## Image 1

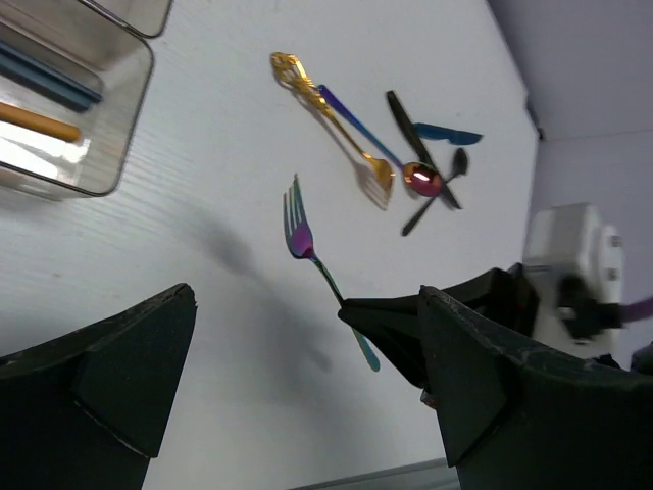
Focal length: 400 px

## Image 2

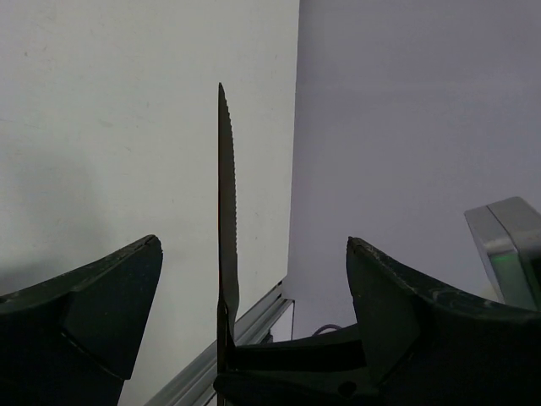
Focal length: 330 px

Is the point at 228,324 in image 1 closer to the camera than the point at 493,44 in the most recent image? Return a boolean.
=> True
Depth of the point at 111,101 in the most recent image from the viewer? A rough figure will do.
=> Around 8 inches
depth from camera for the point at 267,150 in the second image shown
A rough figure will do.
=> Around 21 inches
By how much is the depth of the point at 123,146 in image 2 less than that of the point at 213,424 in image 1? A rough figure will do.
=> 3 inches
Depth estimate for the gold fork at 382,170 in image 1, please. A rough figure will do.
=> Around 16 inches
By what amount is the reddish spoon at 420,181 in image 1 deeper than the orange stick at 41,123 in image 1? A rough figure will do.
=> Around 10 inches
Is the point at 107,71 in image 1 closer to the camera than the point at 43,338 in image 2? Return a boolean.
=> False
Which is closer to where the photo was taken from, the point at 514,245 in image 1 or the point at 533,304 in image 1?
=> The point at 533,304 in image 1
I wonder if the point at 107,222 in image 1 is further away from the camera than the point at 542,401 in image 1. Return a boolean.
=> True
